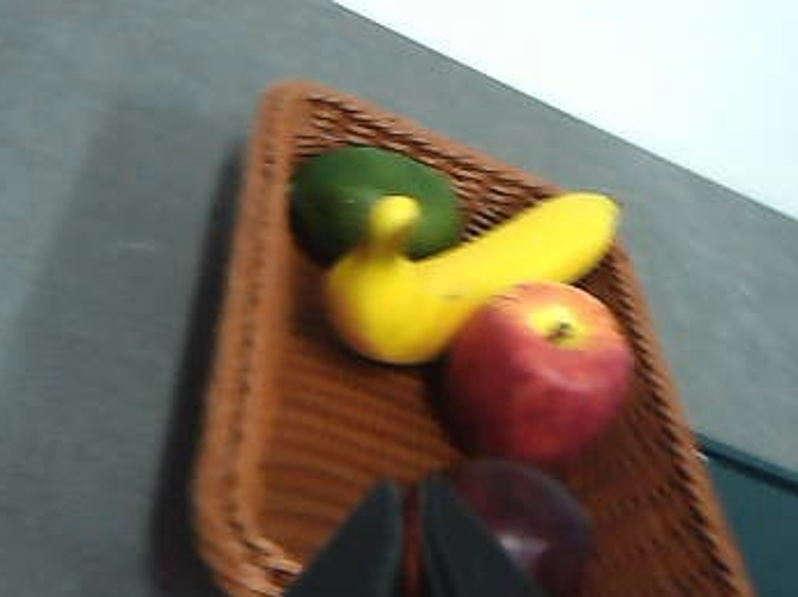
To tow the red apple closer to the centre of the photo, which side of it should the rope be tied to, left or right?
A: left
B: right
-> A: left
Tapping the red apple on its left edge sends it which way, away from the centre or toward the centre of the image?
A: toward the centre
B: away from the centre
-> B: away from the centre
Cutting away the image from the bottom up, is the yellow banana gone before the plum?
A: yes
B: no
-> B: no
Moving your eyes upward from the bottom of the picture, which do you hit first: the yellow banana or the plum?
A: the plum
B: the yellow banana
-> A: the plum
